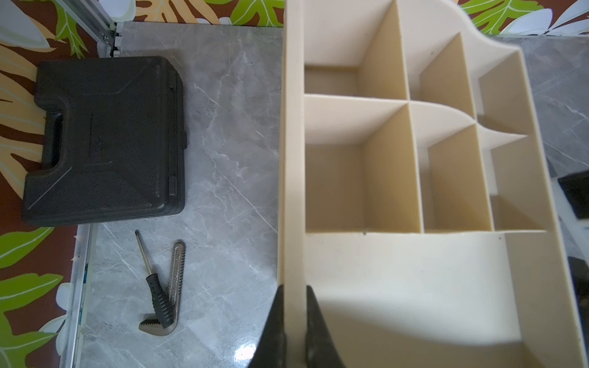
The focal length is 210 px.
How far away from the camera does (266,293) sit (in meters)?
0.332

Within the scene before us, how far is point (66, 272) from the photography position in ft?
1.133

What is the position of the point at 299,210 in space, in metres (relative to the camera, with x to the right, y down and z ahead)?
(0.003, 0.010, 0.080)

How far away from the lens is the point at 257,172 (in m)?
0.365

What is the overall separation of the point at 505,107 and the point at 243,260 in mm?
348

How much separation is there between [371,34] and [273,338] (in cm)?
17.2

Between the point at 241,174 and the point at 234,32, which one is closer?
the point at 241,174

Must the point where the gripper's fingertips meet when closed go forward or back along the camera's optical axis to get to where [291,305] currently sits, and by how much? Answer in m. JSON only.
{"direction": "back", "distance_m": 0.023}

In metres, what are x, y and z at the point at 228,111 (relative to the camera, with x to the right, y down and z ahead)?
(-0.119, -0.123, 0.381)

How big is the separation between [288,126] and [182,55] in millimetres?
424

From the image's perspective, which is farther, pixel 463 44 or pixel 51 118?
pixel 51 118

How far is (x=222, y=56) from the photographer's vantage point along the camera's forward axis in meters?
0.400

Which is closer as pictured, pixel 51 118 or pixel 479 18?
pixel 51 118

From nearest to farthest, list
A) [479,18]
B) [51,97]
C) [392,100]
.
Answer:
[392,100] → [51,97] → [479,18]

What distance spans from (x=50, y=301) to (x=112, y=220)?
170 mm

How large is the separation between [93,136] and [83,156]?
30 mm

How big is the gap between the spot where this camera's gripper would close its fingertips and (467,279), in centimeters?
14.1

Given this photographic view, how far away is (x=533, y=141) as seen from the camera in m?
0.141

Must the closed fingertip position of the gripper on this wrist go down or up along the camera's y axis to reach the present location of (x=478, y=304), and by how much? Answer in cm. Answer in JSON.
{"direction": "down", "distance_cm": 3.3}

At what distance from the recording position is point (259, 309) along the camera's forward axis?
0.327 metres

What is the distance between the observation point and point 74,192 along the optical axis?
27.7 centimetres

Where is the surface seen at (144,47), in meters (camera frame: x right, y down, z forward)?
(-0.280, -0.238, 0.390)

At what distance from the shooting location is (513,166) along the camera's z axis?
14.9 cm

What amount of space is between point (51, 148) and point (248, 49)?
0.349 meters

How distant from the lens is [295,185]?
8.2 cm

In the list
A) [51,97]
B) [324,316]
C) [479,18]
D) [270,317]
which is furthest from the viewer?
[479,18]

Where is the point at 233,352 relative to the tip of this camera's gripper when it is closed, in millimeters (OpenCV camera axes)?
(-91, 193, 219)
